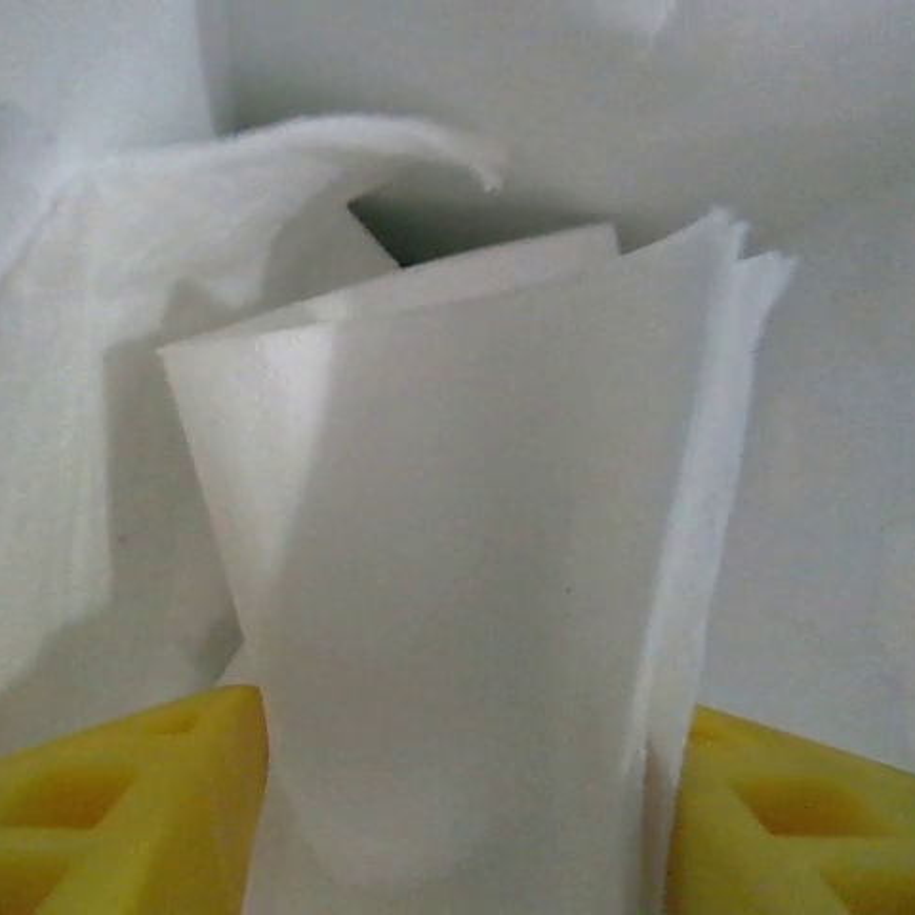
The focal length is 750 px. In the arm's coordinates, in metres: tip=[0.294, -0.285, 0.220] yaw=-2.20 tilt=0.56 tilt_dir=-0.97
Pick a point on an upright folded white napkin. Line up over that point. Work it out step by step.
Upright folded white napkin: at (462, 570)
Where the gripper would land: (433, 728)
Offset right in the picture ≈ 0.003 m
Offset up in the picture ≈ 0.020 m
Picture right, in the arm's axes = (cos(yaw), sin(yaw)) = (cos(-2.20), sin(-2.20)) = (-0.589, -0.808)
Picture up, in the arm's axes = (-sin(yaw), cos(yaw)) = (0.808, -0.589)
Move = offset right * picture right + offset up * picture up = 0.003 * (-0.589, -0.808) + 0.020 * (0.808, -0.589) = (0.014, -0.014) m
Target = tip + move = (0.294, -0.285) + (0.014, -0.014) = (0.308, -0.299) m
Distance to move = sqrt(0.014^2 + (-0.014)^2) = 0.01980 m
Lined up already (within 0.02 m)? 0.01980 < 0.02, so yes
